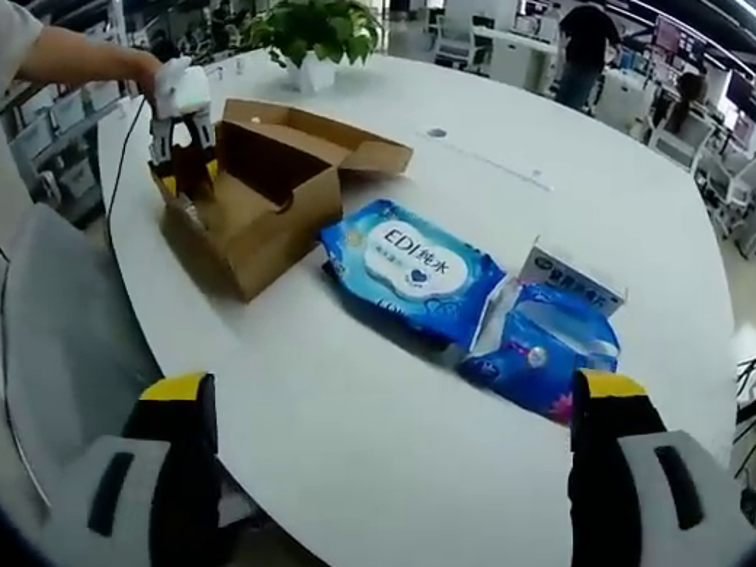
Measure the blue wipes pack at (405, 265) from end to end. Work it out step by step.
Physical size ~ 17.4 cm
Opposite edges: (332, 225), (485, 310)
Size in pixels = sqrt((485 - 332)**2 + (310 - 225)**2) = 175 px
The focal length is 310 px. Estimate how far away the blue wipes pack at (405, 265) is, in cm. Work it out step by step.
Depth = focal length * physical size / size in pixels = 310 * 17.4 / 175 = 30.8 cm
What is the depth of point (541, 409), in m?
0.22
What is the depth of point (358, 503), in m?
0.17
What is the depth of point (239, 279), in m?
0.27
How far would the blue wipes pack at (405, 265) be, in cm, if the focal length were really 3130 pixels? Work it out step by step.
Depth = focal length * physical size / size in pixels = 3130 * 17.4 / 175 = 311.2 cm
